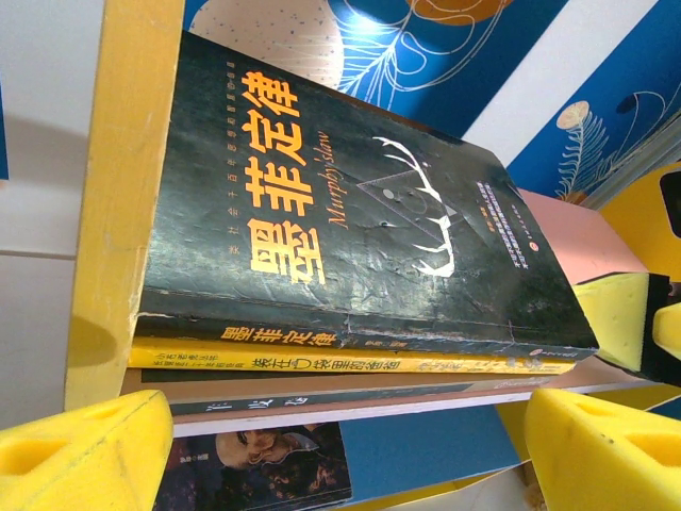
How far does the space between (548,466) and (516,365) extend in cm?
11.2

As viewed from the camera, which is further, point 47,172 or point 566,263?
point 47,172

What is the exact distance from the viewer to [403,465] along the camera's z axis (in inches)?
17.43

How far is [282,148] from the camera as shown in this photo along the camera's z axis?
0.17 m

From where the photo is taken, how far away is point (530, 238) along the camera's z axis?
0.748ft

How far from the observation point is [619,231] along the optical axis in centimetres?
45.8

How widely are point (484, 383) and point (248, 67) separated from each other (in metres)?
0.18

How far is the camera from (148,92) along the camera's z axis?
0.07 metres

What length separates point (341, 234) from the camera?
15.9cm

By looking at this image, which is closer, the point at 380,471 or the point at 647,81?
the point at 380,471

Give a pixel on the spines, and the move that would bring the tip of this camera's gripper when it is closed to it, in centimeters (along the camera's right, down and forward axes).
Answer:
(279, 336), offset (-2.1, -0.9, 3.7)

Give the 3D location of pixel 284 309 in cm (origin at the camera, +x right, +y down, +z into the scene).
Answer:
(-1.7, 1.7, 12.9)

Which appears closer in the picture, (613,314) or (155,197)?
(155,197)

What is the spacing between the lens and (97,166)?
73mm

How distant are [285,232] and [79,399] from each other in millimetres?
77

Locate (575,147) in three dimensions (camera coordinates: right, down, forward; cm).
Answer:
(39.0, -17.9, 69.2)

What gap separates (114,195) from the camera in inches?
2.98

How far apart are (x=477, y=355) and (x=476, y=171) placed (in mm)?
118
